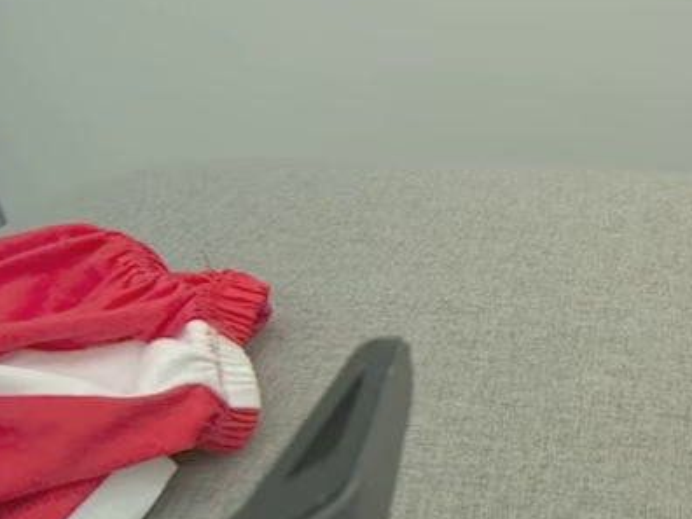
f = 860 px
From the camera's viewpoint, is the surface at column 166, row 395 closer in than the surface at column 273, row 516? (yes/no)
no
Compute the depth of the surface at column 18, row 98 in camera coordinates.
Its depth is about 87.8 cm.
The surface at column 572, row 408 vs the surface at column 359, row 395, which is nearer the lens?
The surface at column 359, row 395.
Quick one: depth of the surface at column 476, row 495?
It's about 22.8 cm away.
